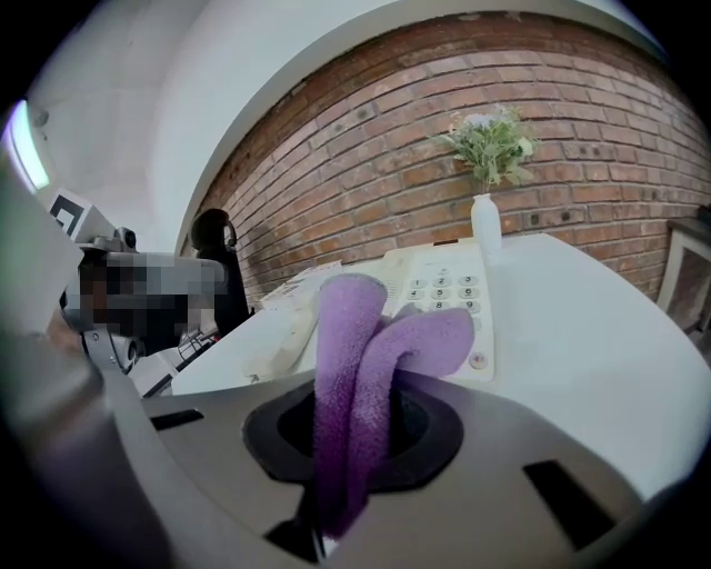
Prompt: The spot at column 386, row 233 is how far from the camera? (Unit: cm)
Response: 51.1

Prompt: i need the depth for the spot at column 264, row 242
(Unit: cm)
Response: 76.6

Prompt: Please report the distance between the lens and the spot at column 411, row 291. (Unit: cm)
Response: 19.2

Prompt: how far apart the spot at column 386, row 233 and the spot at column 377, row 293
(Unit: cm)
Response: 45.7

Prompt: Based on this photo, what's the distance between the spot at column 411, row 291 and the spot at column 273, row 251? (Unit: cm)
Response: 75.9

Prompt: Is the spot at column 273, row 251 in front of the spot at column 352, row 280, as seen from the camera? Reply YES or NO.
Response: NO

